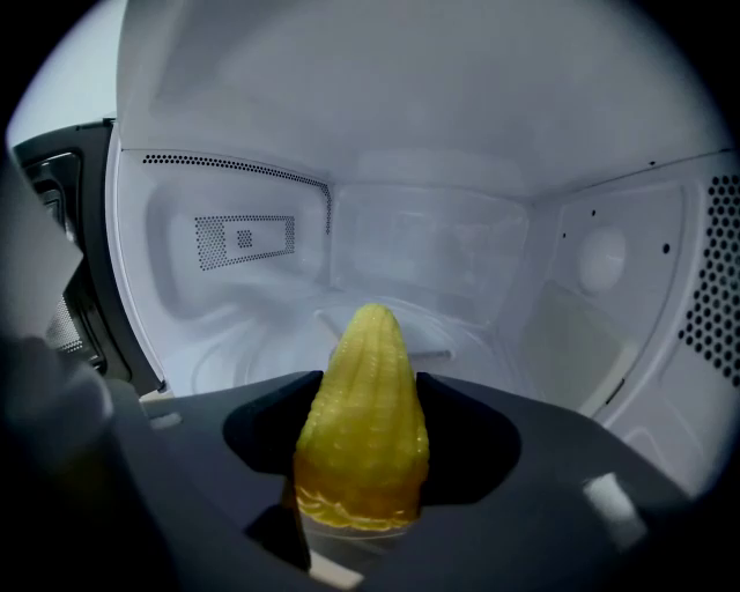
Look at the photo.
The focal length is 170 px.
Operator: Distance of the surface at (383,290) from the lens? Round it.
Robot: 28 cm
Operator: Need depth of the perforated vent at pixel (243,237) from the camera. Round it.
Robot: 18 cm
